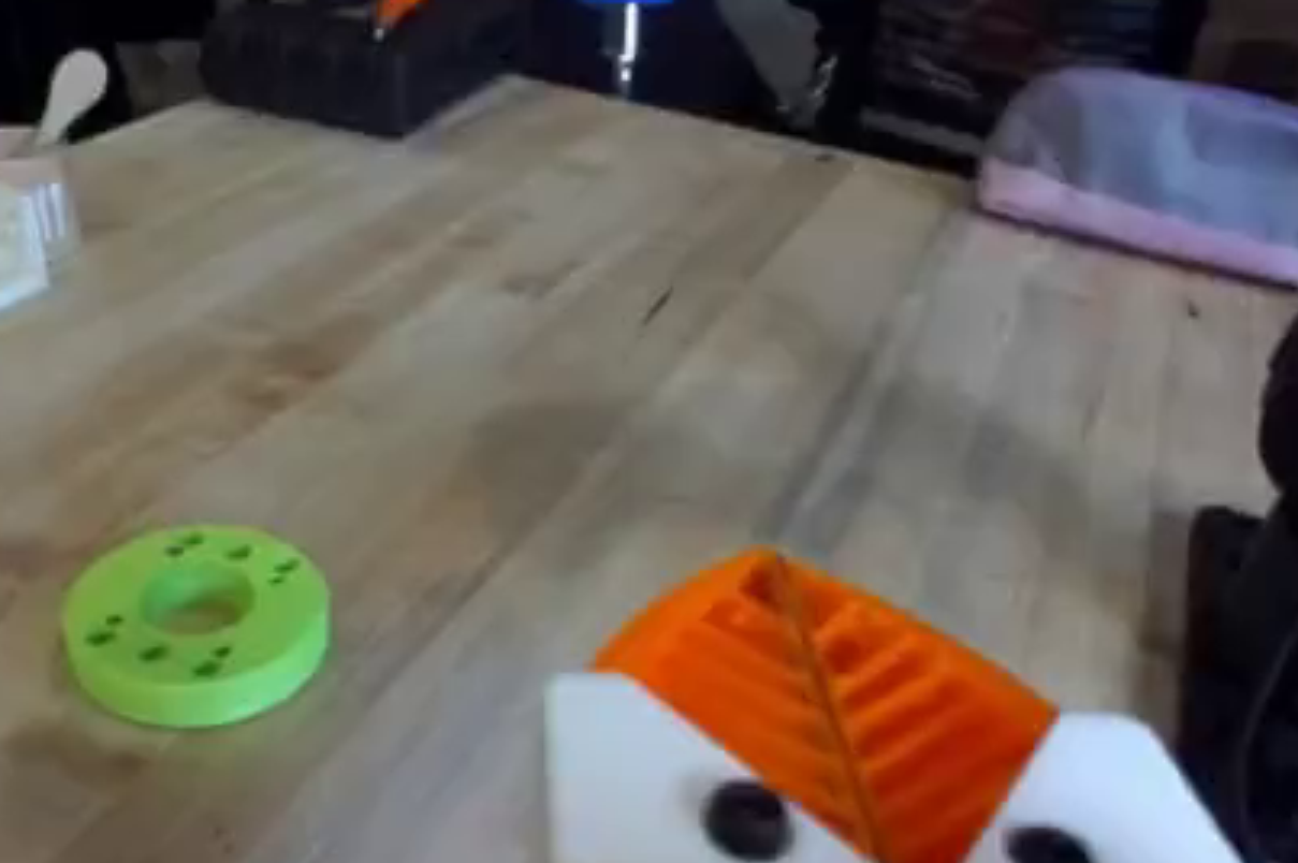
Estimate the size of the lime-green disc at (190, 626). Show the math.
Real size ≈ 8.8 cm
Endpoints: (62, 626), (326, 626)
Apparent size = 326 - 62 = 264 px
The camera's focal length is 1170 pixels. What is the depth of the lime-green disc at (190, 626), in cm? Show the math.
Distance = focal length * real size / apparent size = 1170 * 8.8 / 264 = 39.0 cm
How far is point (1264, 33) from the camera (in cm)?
171.0
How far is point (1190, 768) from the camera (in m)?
0.395
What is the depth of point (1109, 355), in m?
0.650
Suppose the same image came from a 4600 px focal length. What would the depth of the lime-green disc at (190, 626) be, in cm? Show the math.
Distance = focal length * real size / apparent size = 4600 * 8.8 / 264 = 153.3 cm
